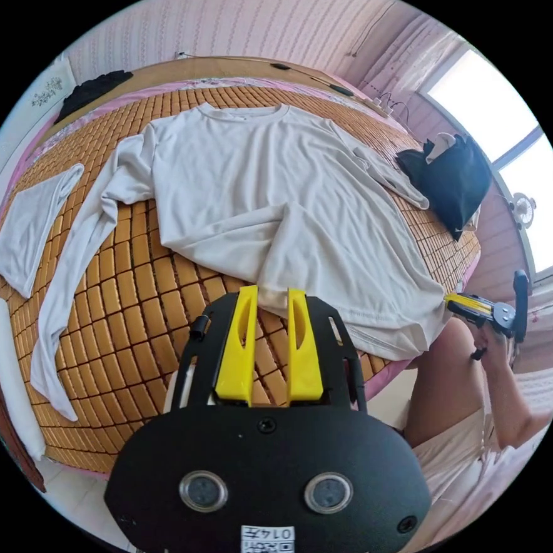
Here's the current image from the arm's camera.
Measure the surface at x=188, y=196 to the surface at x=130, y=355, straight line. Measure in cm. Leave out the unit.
20.2

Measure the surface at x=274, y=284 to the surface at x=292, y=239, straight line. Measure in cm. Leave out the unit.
6.5

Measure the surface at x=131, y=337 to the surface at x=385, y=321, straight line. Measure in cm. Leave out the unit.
33.1

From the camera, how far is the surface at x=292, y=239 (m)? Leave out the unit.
0.223

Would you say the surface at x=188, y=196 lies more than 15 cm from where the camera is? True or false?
true

